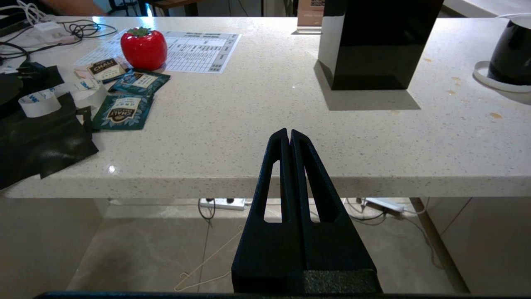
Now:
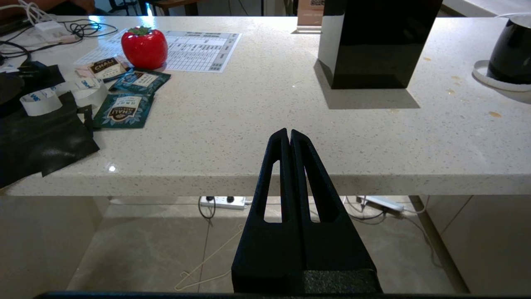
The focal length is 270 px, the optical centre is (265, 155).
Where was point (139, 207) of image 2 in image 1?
[138, 208]
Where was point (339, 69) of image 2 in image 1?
[339, 70]
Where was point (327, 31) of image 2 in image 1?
[327, 32]
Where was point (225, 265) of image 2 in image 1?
[224, 266]
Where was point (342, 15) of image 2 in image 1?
[342, 16]
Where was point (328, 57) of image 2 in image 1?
[328, 58]
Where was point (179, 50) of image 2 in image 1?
[179, 50]
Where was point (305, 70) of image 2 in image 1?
[305, 71]
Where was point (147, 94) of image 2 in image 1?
[146, 95]
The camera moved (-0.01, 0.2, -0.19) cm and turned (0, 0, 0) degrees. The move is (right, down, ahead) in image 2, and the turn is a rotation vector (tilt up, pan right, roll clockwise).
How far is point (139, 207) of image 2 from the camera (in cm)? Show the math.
Same point in image 1: (138, 208)
Lens distortion: small
Without the rotation = (138, 208) rotated by (0, 0, 0) degrees = (138, 208)
Parallax in x = 138 - 139 = -1 px, too small to triangulate
Depth ~ 131.7 cm
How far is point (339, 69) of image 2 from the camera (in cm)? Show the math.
Same point in image 1: (339, 70)
Lens distortion: small
Without the rotation = (339, 70) rotated by (0, 0, 0) degrees = (339, 70)
Parallax in y = 70 - 69 = 1 px, too small to triangulate
Depth ~ 43.5 cm
